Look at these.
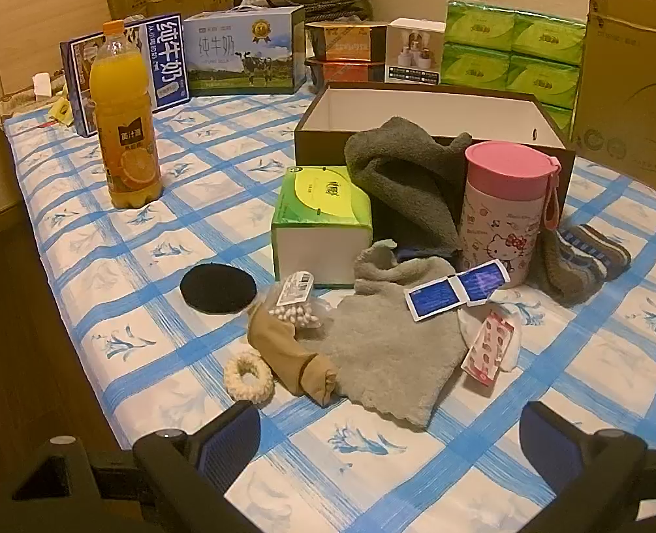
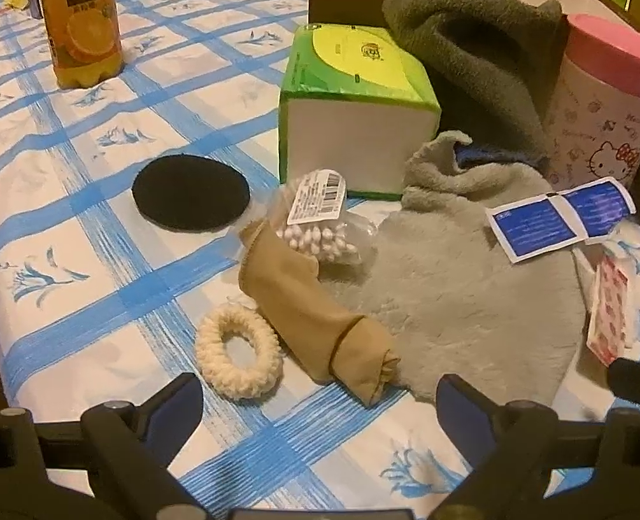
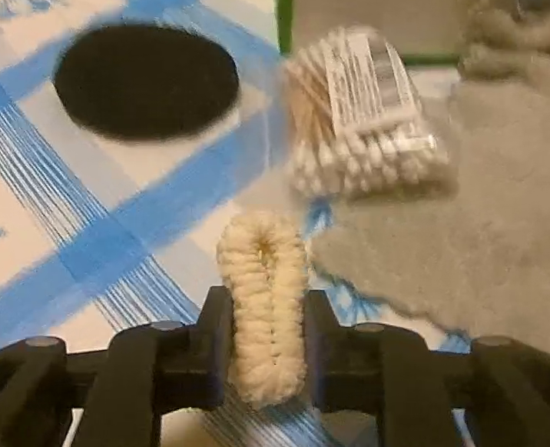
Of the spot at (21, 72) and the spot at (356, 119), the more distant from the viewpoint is the spot at (21, 72).
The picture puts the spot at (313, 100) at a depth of 21.6 centimetres.
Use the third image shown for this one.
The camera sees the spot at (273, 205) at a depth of 21.2 centimetres.
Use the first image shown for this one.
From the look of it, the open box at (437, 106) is 74.7 centimetres from the camera.
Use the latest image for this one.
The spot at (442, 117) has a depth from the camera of 22.7 centimetres.
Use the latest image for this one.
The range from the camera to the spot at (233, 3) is 28.7 centimetres.
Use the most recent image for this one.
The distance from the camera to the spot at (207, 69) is 24.7 centimetres.
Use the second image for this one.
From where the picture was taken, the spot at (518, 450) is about 7.7 centimetres away.
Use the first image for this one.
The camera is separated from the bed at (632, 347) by 41.3 centimetres.
